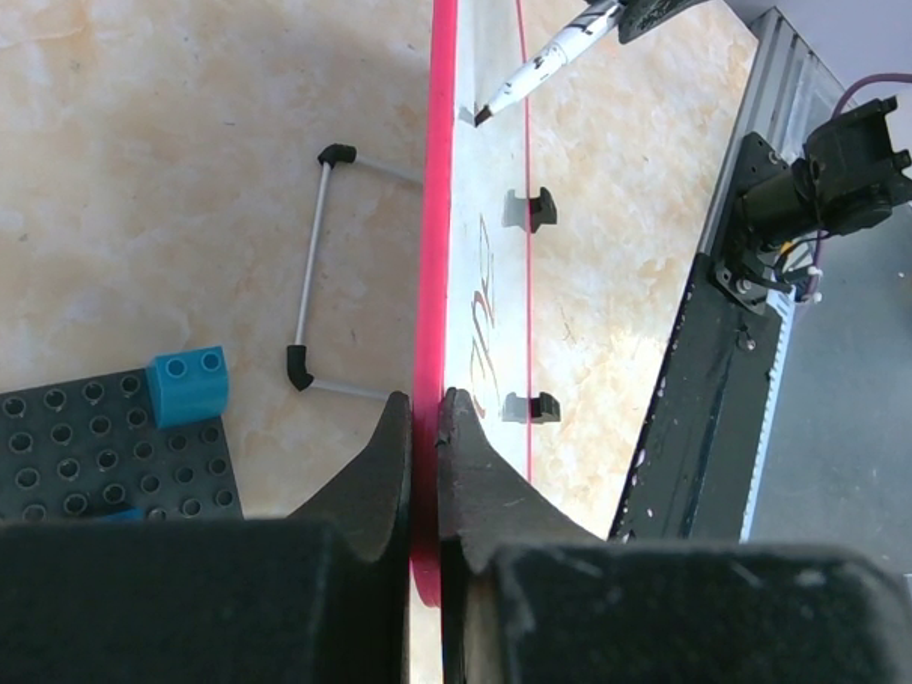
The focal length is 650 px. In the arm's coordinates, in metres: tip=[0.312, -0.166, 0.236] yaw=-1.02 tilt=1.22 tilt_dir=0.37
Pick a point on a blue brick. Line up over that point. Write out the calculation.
Blue brick: at (187, 374)
Where the gripper would land: (237, 474)
Error right in the picture ≈ -0.035 m
Error up in the picture ≈ 0.040 m
Picture right, in the arm's axes = (cos(yaw), sin(yaw)) = (cos(-1.02), sin(-1.02)) = (0.523, -0.852)
Picture up, in the arm's axes = (-sin(yaw), cos(yaw)) = (0.852, 0.523)
Move = error right × picture right + error up × picture up = -0.035 × (0.523, -0.852) + 0.040 × (0.852, 0.523) = (0.016, 0.051) m
New position = tip + move = (0.312, -0.166) + (0.016, 0.051) = (0.328, -0.115) m
Distance to move = √(0.016² + 0.051²) = 0.053 m
Lined up before moving (within 0.02 m)? 0.053 ≥ 0.02, so no
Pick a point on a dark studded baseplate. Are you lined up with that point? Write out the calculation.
Dark studded baseplate: at (54, 451)
Where the gripper would land: (237, 474)
Error right in the picture ≈ -0.085 m
Error up in the picture ≈ 0.005 m
Picture right, in the arm's axes = (cos(yaw), sin(yaw)) = (cos(-1.02), sin(-1.02)) = (0.523, -0.852)
Picture up, in the arm's axes = (-sin(yaw), cos(yaw)) = (0.852, 0.523)
Move = error right × picture right + error up × picture up = -0.085 × (0.523, -0.852) + 0.005 × (0.852, 0.523) = (-0.040, 0.075) m
New position = tip + move = (0.312, -0.166) + (-0.040, 0.075) = (0.272, -0.091) m
Distance to move = √((-0.040)² + 0.075²) = 0.085 m
Lined up (within 0.02 m)? 0.085 ≥ 0.02, so no
